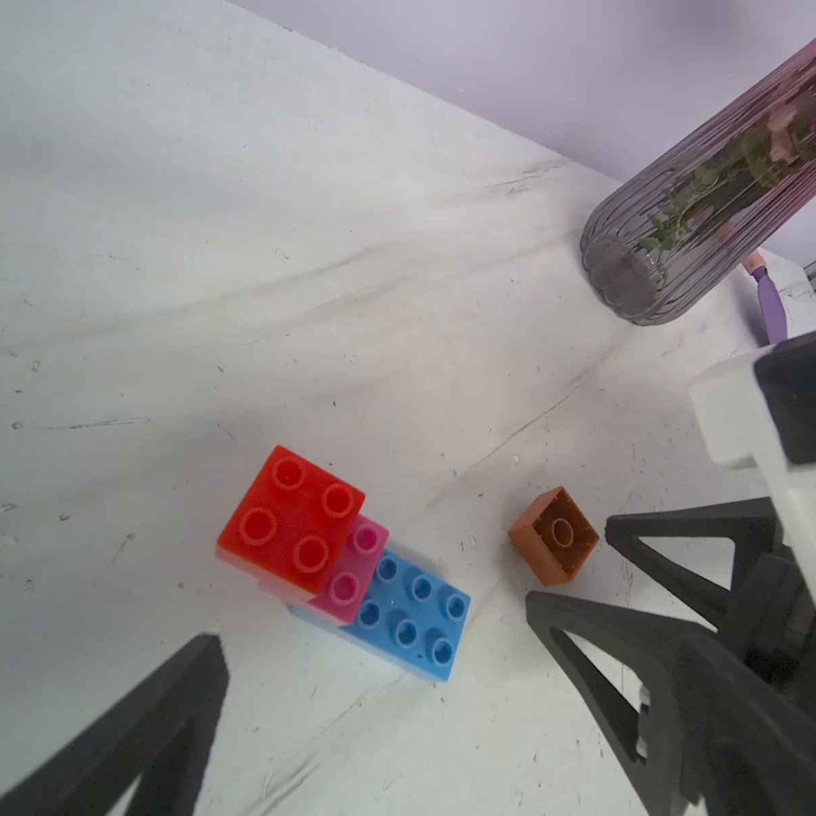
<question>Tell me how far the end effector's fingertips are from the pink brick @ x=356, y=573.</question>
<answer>Something like 2.7 in.</answer>
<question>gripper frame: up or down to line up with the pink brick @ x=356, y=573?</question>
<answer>You'd move down.</answer>
